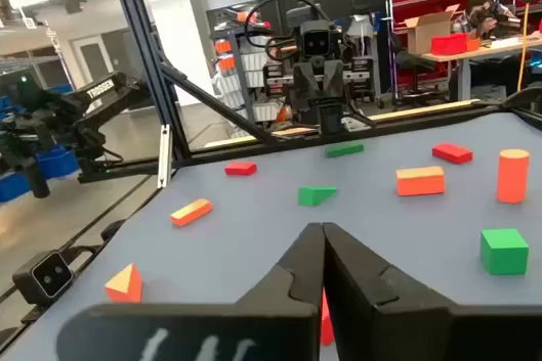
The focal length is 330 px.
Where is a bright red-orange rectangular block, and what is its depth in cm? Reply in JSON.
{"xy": [199, 208], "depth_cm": 51.6}
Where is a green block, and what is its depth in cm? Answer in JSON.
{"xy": [504, 246], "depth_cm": 29.2}
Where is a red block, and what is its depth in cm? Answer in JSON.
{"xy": [456, 154], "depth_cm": 51.5}
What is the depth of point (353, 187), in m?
0.511
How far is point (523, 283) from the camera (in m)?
0.290
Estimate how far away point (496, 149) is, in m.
0.537
